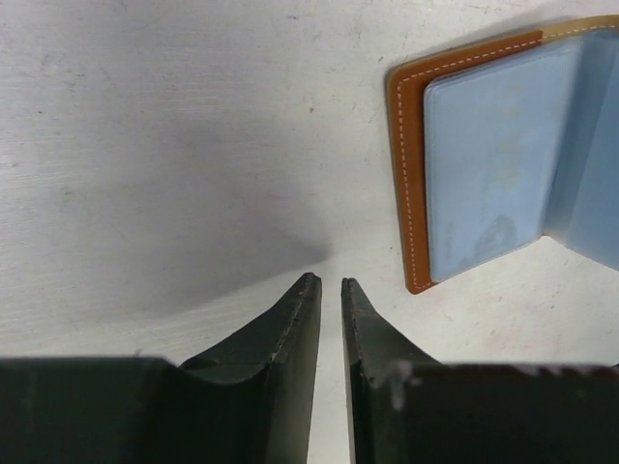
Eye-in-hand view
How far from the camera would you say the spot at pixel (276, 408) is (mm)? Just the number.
65
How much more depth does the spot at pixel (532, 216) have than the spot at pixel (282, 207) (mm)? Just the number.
40
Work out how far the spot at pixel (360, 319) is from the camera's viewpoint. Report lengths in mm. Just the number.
99
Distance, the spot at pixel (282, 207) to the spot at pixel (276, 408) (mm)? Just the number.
89
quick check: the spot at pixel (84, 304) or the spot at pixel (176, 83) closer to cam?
spot at pixel (176, 83)
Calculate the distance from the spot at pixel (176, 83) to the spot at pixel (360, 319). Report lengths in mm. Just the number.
78
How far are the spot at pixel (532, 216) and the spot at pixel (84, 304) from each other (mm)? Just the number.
183
